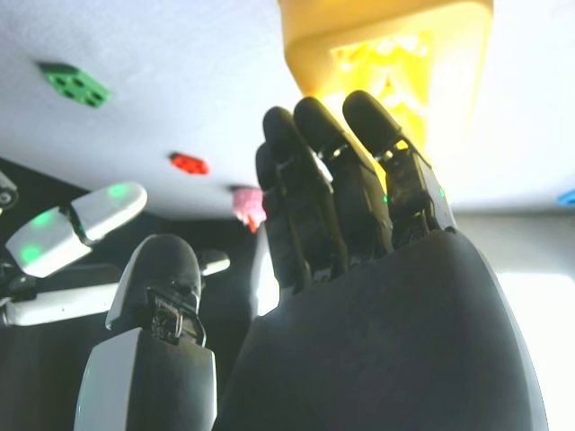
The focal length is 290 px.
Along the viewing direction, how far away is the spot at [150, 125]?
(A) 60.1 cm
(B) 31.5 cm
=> (B) 31.5 cm
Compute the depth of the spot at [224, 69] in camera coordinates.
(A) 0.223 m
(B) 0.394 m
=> (A) 0.223 m
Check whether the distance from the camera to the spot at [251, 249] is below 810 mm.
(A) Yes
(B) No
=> (A) Yes
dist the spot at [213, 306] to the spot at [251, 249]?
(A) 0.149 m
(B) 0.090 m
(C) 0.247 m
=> (A) 0.149 m
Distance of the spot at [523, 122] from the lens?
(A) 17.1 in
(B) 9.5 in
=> (B) 9.5 in
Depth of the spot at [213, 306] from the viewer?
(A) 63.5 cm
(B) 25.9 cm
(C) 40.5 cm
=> (A) 63.5 cm
